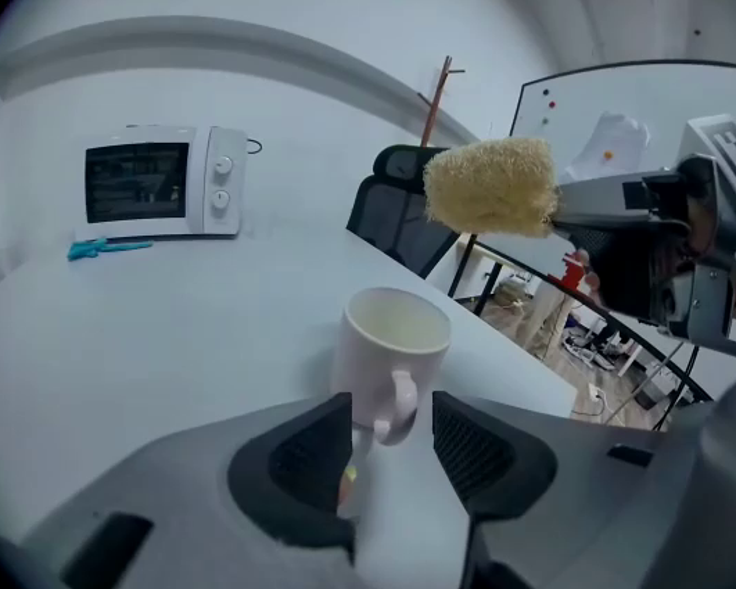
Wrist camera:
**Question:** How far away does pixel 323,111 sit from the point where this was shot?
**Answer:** roughly 74.2 centimeters

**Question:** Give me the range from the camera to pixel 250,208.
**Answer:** roughly 81.1 centimeters

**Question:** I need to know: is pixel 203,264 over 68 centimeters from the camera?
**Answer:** no

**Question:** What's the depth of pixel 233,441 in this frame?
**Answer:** roughly 5.1 centimeters

